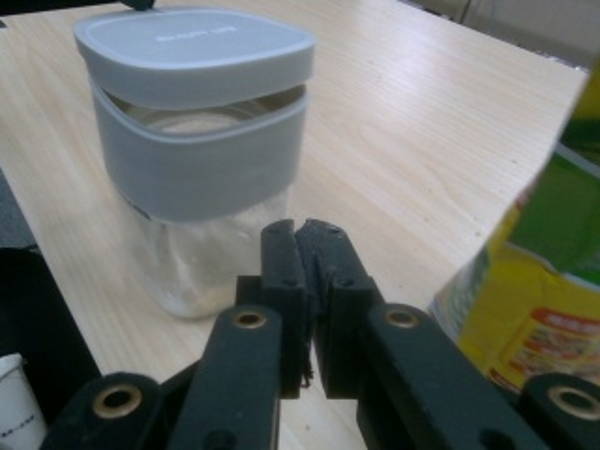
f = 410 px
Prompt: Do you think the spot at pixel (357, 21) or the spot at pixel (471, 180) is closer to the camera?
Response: spot at pixel (471, 180)

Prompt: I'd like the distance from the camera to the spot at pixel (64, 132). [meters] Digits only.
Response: 0.290

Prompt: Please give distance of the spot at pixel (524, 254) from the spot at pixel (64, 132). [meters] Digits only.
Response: 0.305

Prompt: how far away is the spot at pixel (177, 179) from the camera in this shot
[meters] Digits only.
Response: 0.132

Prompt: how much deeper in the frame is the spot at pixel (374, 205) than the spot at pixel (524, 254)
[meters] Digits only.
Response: 0.168

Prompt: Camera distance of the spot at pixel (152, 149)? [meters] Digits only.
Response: 0.125

